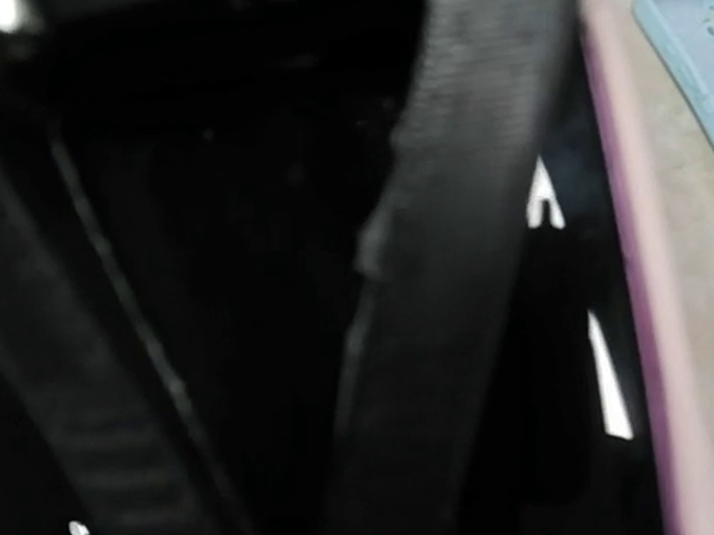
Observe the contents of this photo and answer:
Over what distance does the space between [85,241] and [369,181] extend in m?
0.025

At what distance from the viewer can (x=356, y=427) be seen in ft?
0.206

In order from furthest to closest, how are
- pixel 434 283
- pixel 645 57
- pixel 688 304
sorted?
pixel 645 57, pixel 688 304, pixel 434 283

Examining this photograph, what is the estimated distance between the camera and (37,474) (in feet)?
0.257

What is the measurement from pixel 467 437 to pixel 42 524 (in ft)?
0.145

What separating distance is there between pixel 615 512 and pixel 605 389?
11mm

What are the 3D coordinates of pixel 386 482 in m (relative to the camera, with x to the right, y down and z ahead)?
(0.002, 0.016, 0.063)

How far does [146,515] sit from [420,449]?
0.90 inches

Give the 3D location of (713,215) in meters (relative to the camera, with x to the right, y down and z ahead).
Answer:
(0.141, -0.021, 0.321)

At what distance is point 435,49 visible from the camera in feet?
0.186

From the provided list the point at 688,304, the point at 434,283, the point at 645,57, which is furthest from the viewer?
the point at 645,57

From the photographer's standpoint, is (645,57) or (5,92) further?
(645,57)

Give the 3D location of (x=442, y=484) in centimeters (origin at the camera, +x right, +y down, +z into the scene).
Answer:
(0.6, 1.6, 6.3)

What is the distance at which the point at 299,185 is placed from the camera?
76 mm

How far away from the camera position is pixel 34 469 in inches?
3.08

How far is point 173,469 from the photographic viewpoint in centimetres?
6.5

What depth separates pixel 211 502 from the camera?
0.222 feet

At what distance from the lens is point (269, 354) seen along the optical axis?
0.075 meters

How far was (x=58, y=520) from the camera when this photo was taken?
7.8 cm

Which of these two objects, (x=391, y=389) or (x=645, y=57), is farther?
(x=645, y=57)

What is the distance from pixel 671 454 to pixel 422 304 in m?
0.027

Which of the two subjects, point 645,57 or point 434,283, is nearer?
point 434,283

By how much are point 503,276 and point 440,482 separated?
0.016 m
